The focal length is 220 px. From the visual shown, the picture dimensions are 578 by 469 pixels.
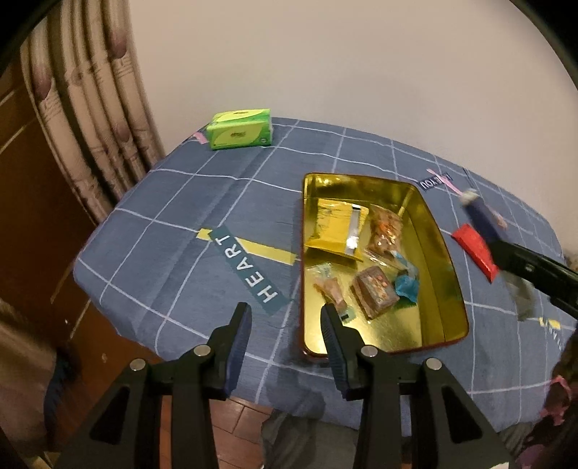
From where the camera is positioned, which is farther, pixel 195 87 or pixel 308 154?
pixel 195 87

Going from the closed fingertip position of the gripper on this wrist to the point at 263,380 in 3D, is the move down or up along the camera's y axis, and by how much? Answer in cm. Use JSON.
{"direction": "down", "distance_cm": 8.9}

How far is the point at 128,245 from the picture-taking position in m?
0.282

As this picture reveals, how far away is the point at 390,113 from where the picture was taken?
0.428m

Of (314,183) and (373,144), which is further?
(373,144)

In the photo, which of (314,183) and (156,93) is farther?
(156,93)

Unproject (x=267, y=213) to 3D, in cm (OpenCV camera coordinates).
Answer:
(-2.4, -5.2, 31.2)

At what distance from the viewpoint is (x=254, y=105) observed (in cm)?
53.1

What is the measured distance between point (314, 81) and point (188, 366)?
23.46 inches

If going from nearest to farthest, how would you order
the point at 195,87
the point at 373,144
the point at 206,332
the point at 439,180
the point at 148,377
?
the point at 148,377 < the point at 206,332 < the point at 439,180 < the point at 373,144 < the point at 195,87

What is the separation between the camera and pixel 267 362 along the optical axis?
195mm

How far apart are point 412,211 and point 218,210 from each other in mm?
295

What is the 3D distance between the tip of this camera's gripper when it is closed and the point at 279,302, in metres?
0.107

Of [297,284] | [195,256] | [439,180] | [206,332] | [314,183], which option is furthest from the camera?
[439,180]

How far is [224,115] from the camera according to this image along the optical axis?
1.349ft

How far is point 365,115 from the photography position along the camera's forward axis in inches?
18.02

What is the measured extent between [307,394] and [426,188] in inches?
15.97

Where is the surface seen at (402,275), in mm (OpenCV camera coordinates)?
(134, 30, 226)

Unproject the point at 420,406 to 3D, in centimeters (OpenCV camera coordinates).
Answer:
(4.6, 5.3, 5.1)

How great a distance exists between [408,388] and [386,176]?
396 millimetres

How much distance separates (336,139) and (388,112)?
0.542 feet

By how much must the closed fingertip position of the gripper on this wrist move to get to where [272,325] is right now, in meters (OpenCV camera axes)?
(-0.013, 0.043, 0.088)

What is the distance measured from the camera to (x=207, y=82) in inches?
19.66

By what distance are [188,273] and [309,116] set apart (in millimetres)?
498

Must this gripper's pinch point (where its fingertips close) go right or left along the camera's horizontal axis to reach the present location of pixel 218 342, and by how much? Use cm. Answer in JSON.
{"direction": "left", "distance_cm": 2.6}

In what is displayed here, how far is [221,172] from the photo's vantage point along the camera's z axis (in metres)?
0.378

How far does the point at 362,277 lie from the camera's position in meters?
0.226
